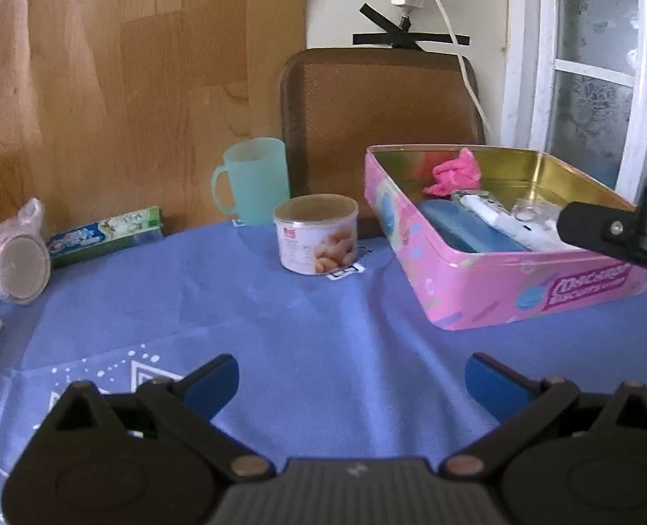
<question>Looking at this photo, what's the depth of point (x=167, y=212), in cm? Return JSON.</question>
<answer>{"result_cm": 49.3}</answer>
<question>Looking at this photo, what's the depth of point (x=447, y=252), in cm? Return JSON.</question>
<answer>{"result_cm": 24.2}</answer>
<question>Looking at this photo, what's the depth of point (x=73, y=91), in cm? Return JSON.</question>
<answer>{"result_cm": 37.3}</answer>
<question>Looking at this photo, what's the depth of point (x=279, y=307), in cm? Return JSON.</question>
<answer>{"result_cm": 30.7}</answer>
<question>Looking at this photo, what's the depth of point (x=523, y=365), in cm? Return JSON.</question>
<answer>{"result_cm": 22.8}</answer>
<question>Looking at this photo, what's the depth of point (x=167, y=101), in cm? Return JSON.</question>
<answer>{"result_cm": 43.7}</answer>
